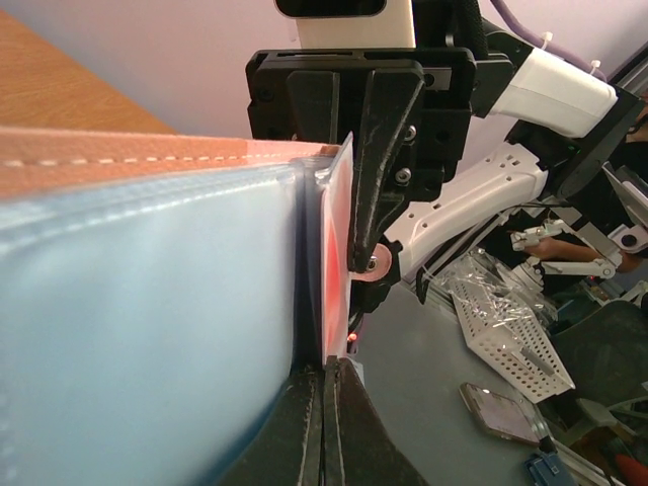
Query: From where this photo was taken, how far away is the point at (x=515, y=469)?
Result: 55.2 centimeters.
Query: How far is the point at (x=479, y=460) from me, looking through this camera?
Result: 51.3 centimeters.
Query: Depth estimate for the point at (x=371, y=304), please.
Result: 42.5 centimeters.
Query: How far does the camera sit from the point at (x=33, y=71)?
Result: 51.9 centimeters.
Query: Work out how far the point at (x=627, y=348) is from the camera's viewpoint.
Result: 189.3 centimeters.
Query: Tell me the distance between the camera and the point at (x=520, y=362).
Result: 71.9 centimeters.
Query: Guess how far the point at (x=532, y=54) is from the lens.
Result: 28.1 centimeters.
